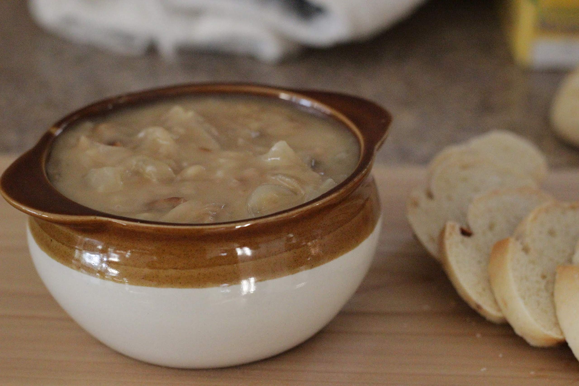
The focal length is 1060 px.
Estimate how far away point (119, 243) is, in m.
0.33
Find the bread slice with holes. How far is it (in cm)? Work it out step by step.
Location: (482, 240)
Opposite edges: (461, 296), (508, 188)
Size in pixels = √((508 - 461)² + (296 - 188)²) = 118 px
Actual size ≈ 4.5 cm
Distance = focal length · actual size / size in pixels = 1060 · 4.5 / 118 = 40.4 cm
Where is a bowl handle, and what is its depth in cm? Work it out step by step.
Location: (358, 114)
Opposite edges: (295, 89), (387, 131)
Size in pixels = √((387 - 295)² + (131 - 89)²) = 101 px
Actual size ≈ 3.7 cm
Distance = focal length · actual size / size in pixels = 1060 · 3.7 / 101 = 38.8 cm
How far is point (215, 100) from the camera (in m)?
0.43
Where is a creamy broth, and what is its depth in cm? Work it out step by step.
Location: (202, 160)
Opposite edges: (47, 167), (357, 151)
Size in pixels = √((357 - 47)² + (167 - 151)²) = 310 px
Actual size ≈ 10.9 cm
Distance = focal length · actual size / size in pixels = 1060 · 10.9 / 310 = 37.3 cm
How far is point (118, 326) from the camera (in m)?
0.34
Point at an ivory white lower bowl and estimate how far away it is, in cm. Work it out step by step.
Location: (207, 310)
Opposite edges: (68, 313), (343, 304)
Size in pixels = √((343 - 68)² + (313 - 304)²) = 275 px
Actual size ≈ 8.8 cm
Distance = focal length · actual size / size in pixels = 1060 · 8.8 / 275 = 33.9 cm
